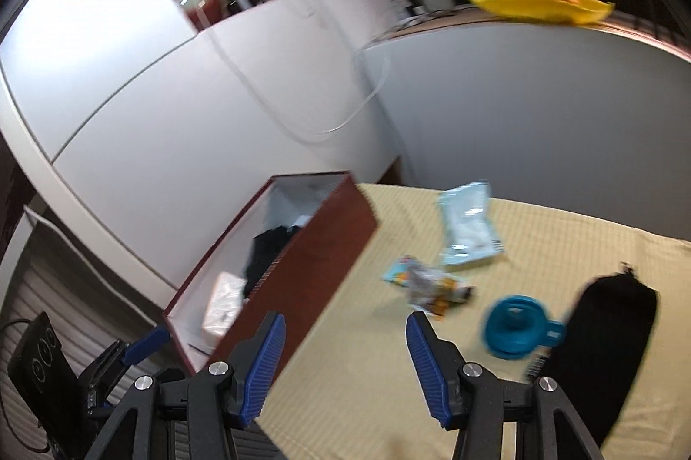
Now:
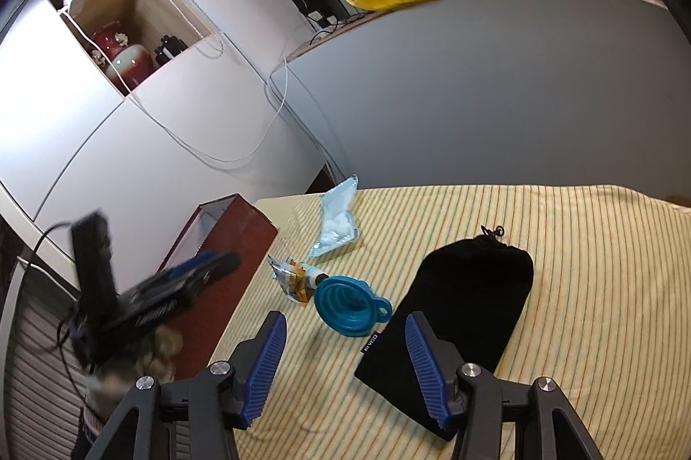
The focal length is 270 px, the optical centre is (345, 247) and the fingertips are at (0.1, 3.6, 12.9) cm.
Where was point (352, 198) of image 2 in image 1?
[483, 206]
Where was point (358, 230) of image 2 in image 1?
[497, 242]
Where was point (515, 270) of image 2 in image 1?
[652, 307]
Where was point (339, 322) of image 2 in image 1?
[500, 342]
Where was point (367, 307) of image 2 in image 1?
[536, 330]
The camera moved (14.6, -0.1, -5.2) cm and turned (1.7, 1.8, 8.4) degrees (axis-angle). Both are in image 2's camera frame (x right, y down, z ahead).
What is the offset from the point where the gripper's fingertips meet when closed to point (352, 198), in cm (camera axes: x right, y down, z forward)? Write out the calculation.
Same point in image 1: (483, 206)
Lens distortion: too large to triangulate
Depth ~ 36.0 cm
Right of the camera = (x - centre x) * depth / focal length = (352 - 345) * 36.0 / 270 = 0.9 cm
Down from the camera = (y - centre y) * depth / focal length = (198 - 247) * 36.0 / 270 = -6.5 cm
From the fingertips = (right, down, depth) - fingertips = (0.9, -6.5, 36.0) - (0.1, 3.6, 12.9) = (0.8, -10.1, 23.1) cm
Between the fingers? no
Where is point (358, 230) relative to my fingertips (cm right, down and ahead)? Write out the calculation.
Same point in image 1: (497, 242)
Lens distortion: too large to triangulate
Depth ~ 32.7 cm
Right of the camera = (x - centre x) * depth / focal length = (358 - 345) * 32.7 / 270 = 1.6 cm
Down from the camera = (y - centre y) * depth / focal length = (230 - 247) * 32.7 / 270 = -2.1 cm
From the fingertips = (right, down, depth) - fingertips = (1.6, -2.1, 32.7) - (0.1, 3.6, 12.9) = (1.5, -5.7, 19.8) cm
Between the fingers? no
